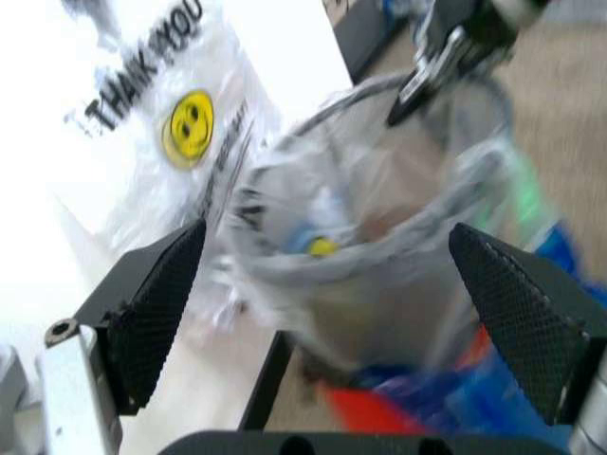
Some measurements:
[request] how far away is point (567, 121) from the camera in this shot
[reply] Around 54.4 cm.
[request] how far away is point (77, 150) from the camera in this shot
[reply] Around 32.4 cm.
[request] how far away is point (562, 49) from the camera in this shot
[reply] Around 64.6 cm.
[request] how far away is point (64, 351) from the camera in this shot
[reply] Around 6.5 cm.
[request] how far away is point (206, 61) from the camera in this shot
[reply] Around 47.6 cm.
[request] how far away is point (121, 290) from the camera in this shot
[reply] Around 8.1 cm.
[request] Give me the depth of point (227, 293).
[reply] Around 41.7 cm.
